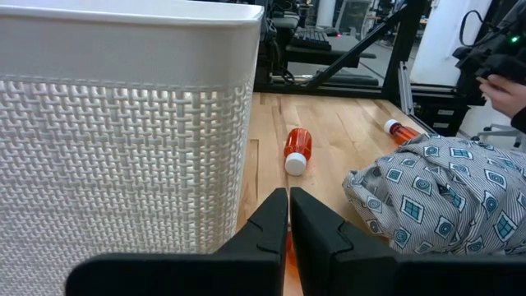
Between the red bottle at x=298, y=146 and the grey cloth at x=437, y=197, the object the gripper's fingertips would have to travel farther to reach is the red bottle.
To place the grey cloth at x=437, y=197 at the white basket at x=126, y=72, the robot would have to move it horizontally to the left in the image.
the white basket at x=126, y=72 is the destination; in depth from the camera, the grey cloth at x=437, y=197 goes closer
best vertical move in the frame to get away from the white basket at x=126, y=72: down
